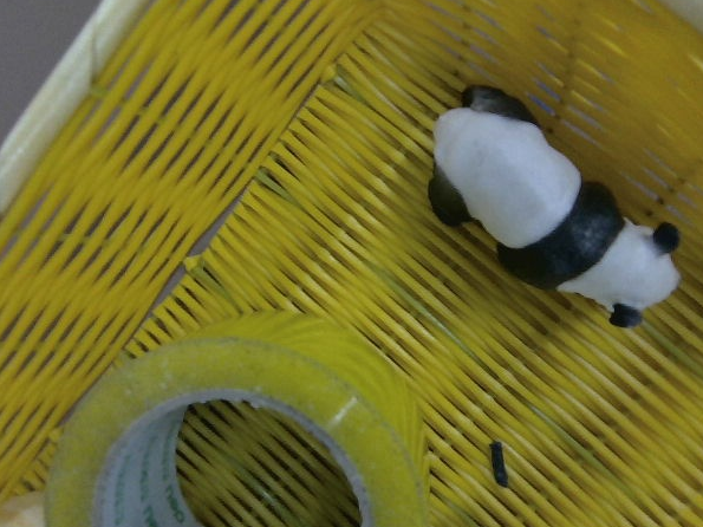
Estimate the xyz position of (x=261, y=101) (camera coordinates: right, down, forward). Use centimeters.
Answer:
(-3.0, -5.4, 18.0)

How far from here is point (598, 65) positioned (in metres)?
0.14

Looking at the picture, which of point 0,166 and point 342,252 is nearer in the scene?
point 0,166

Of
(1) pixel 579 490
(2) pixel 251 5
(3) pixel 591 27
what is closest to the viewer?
(3) pixel 591 27

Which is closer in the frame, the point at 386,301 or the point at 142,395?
the point at 142,395

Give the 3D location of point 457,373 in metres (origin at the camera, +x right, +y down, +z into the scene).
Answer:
(0.037, 0.038, 0.188)

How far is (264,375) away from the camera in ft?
0.48

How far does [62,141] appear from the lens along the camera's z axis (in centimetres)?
14.9

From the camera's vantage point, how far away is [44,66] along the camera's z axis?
0.21m

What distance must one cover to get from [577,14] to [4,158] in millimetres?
154

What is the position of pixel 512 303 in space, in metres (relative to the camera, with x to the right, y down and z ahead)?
(0.055, 0.013, 0.185)

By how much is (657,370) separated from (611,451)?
0.03 m

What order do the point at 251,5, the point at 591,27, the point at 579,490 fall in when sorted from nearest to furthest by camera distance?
1. the point at 591,27
2. the point at 251,5
3. the point at 579,490

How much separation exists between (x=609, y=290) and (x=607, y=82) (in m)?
0.06

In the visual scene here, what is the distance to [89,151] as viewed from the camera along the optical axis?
0.508 ft

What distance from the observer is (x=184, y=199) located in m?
0.18

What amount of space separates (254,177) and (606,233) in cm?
11.7

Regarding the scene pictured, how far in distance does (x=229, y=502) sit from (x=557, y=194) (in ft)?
0.53

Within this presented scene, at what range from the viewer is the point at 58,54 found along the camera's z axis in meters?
0.21

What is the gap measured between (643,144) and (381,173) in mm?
81

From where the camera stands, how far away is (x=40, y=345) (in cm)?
18.3

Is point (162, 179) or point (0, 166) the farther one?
point (162, 179)

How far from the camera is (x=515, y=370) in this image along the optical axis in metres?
0.18
